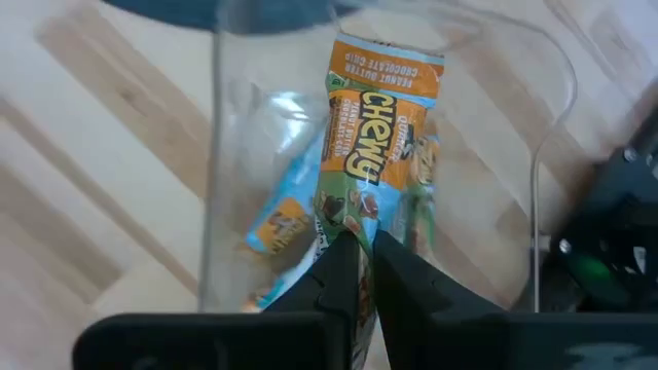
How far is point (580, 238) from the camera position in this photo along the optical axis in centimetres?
26.7

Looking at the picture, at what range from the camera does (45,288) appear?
19.1 centimetres

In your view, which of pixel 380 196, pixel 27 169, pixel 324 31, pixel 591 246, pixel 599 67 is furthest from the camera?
pixel 599 67

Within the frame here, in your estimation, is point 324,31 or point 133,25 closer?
point 133,25

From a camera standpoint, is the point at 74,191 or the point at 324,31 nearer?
the point at 74,191

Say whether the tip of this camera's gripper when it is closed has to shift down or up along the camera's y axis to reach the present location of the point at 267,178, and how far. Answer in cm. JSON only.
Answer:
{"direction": "up", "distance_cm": 2.4}

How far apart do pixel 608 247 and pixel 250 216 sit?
28.0 cm

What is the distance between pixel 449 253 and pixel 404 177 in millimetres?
175

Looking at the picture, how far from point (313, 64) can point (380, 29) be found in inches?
2.48

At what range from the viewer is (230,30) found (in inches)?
8.82

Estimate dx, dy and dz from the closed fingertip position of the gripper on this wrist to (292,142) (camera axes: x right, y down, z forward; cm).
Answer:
(-3.6, -4.9, 12.2)

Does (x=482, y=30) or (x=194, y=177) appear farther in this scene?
(x=482, y=30)

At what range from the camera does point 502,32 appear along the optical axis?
286mm

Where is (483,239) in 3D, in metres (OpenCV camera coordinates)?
(0.124, 0.043, 0.268)

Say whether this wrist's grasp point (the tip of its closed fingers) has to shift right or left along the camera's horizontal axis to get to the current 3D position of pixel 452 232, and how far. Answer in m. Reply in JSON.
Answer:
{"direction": "right", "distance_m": 0.086}

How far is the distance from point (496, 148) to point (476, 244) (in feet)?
0.266

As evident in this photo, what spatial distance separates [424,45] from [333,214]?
21.4 centimetres

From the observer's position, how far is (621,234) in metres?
0.253

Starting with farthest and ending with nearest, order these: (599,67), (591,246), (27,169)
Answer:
(599,67) → (591,246) → (27,169)

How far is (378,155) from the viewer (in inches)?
4.13

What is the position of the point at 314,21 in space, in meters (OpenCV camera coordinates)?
(-0.011, -0.119, 0.240)

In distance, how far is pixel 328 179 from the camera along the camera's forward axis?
10.7 cm

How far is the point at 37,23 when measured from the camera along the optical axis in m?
0.197

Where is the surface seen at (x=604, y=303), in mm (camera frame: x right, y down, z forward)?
(218, 93, 262)

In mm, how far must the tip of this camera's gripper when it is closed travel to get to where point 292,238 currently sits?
102

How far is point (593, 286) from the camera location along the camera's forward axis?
26.2 cm
